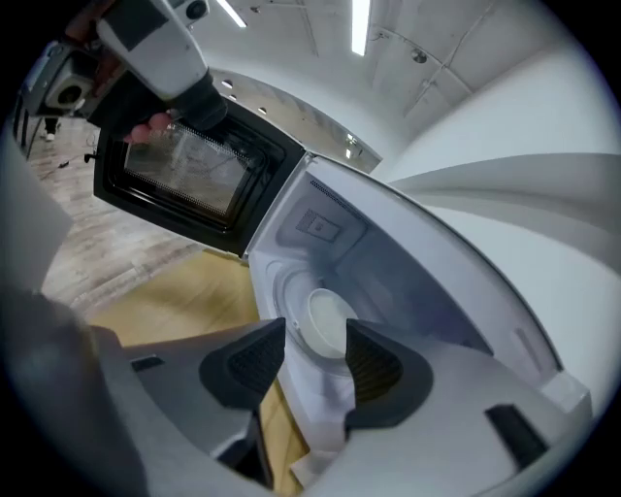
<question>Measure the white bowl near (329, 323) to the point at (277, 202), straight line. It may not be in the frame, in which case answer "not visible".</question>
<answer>21.1 cm</answer>
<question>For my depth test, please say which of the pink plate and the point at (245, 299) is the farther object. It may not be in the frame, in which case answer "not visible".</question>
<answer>not visible</answer>
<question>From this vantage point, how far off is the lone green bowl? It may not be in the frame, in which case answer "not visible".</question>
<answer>not visible</answer>
